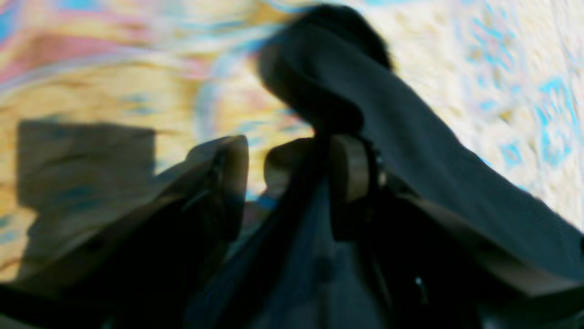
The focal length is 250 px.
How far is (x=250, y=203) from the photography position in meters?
0.119

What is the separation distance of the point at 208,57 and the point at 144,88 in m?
0.030

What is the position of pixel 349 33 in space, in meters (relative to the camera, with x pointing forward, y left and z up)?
(0.136, -0.029, 0.073)

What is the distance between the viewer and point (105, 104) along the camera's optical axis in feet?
0.321

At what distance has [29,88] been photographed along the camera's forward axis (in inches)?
3.50

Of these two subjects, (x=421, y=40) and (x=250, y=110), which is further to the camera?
(x=421, y=40)

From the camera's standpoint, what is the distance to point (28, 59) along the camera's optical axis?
8.8 cm

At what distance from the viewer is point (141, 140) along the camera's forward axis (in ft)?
0.337

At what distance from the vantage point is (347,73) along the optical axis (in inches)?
5.18

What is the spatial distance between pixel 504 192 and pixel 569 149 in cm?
13.4

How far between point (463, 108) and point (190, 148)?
185 mm

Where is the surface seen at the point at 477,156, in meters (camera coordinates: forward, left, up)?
(0.180, -0.133, 0.008)

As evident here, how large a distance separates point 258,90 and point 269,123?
17 millimetres

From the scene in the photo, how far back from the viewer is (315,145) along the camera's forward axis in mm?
124

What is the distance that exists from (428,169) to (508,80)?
12.8 centimetres

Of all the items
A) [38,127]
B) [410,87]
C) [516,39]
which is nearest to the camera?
[38,127]

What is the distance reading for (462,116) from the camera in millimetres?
179

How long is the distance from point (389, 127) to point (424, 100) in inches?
1.59

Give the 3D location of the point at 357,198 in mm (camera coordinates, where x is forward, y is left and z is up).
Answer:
(87, -21, -11)

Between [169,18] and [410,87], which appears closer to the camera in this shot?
[169,18]

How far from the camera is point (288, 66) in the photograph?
0.121 meters

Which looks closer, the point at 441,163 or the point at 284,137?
the point at 284,137

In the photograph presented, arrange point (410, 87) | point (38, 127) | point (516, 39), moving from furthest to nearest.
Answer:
point (516, 39), point (410, 87), point (38, 127)
